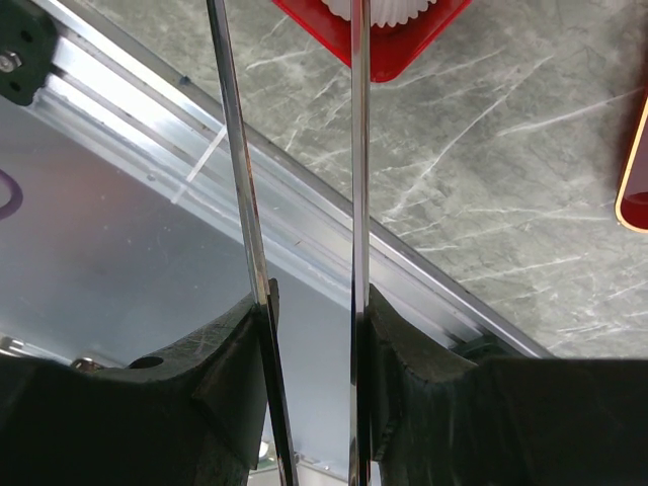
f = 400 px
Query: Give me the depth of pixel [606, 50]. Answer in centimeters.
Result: 20.0 centimeters
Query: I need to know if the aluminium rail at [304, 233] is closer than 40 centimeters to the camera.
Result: Yes
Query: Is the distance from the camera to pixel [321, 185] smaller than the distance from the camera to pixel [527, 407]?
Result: No
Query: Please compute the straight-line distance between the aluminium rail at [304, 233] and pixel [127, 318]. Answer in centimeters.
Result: 26.8 centimeters
